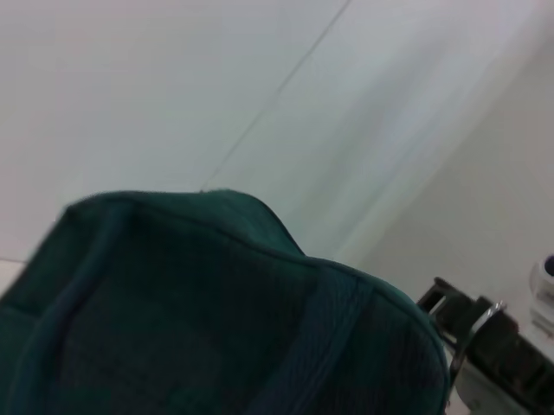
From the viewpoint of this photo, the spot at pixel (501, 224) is 154 centimetres away.
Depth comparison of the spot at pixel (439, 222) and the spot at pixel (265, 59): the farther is the spot at pixel (439, 222).
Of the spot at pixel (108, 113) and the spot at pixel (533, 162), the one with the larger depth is the spot at pixel (533, 162).
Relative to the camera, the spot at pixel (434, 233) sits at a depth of 158 centimetres.
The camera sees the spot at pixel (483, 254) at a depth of 154 centimetres.
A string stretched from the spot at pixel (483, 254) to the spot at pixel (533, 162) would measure 30 centimetres.
